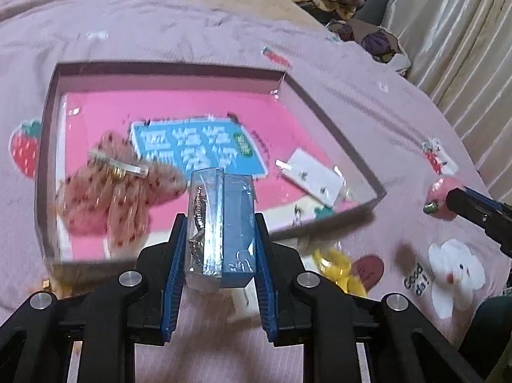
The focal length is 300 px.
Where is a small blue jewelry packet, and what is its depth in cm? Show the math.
Pixel: (222, 201)
Opposite edges: (187, 229), (255, 229)
Size in pixels = 255 − 187 = 68 px
Actual size ≈ 2.5 cm
Distance from the camera = focal length × actual size ÷ size in pixels = 300 × 2.5 ÷ 68 = 11.0 cm
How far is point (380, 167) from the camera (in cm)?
36.1
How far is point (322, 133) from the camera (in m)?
0.350
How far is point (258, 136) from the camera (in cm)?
33.1
